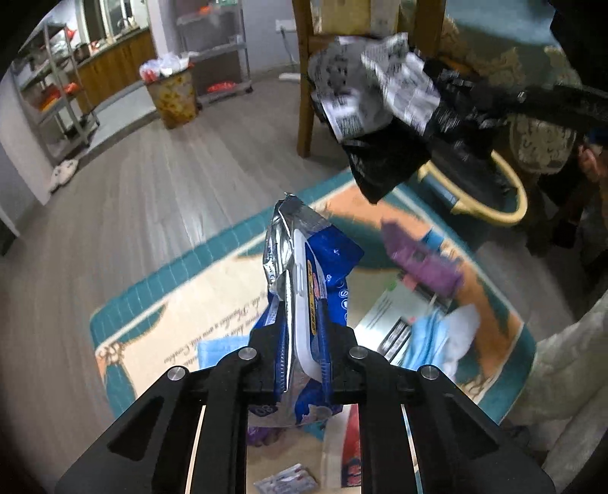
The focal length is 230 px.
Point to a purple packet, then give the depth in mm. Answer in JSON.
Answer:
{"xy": [422, 258], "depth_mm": 218}

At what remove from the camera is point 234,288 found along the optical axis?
25.0 cm

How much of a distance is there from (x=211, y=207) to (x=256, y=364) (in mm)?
627

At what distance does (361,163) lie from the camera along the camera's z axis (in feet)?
0.427

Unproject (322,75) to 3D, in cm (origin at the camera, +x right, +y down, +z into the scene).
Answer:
(1.1, -11.0, 11.6)

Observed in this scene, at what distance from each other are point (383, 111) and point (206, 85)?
1.372m

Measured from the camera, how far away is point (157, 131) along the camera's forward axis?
0.936 m

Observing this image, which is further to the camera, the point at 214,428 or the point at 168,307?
the point at 168,307

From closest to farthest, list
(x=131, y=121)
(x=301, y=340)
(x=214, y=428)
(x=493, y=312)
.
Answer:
(x=214, y=428) → (x=301, y=340) → (x=493, y=312) → (x=131, y=121)

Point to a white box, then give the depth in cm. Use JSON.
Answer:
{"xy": [391, 315], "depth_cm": 21.3}

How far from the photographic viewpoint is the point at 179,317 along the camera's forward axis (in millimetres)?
230

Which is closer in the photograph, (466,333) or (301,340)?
(301,340)

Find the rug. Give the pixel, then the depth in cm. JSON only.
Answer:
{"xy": [182, 304], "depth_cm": 23.7}

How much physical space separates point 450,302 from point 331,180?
23.0 centimetres

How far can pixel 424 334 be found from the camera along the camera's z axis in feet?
0.609

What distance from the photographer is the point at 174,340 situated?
0.217 metres

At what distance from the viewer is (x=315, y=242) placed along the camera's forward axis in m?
0.148

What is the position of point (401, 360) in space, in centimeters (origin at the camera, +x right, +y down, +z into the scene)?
(9.0, 10.2, 18.7)

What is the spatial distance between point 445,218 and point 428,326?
0.199m

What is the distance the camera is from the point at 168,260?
1.760ft
